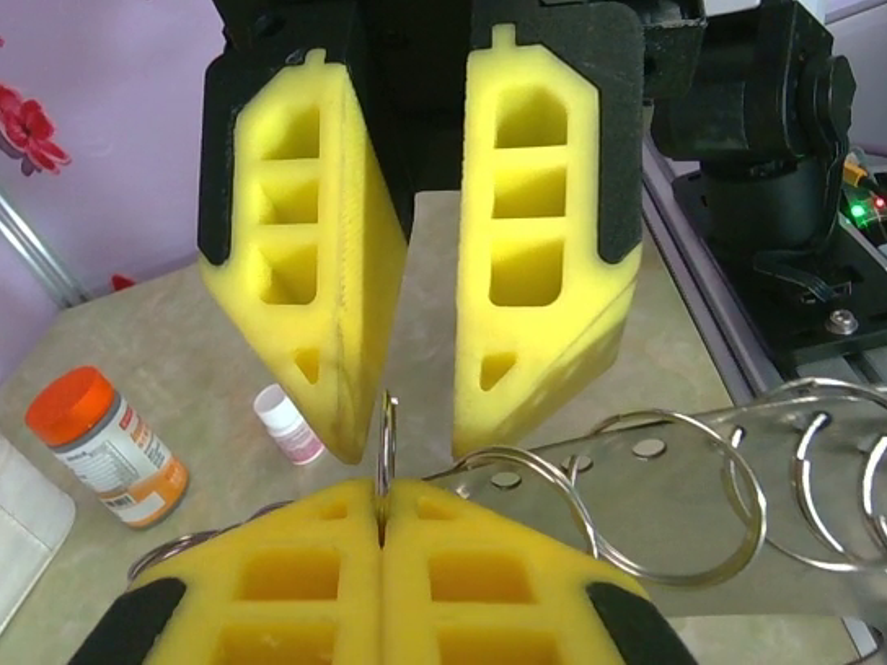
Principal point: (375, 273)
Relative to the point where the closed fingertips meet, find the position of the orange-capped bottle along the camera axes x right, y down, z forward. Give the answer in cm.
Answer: (-18.1, 5.7, 29.1)
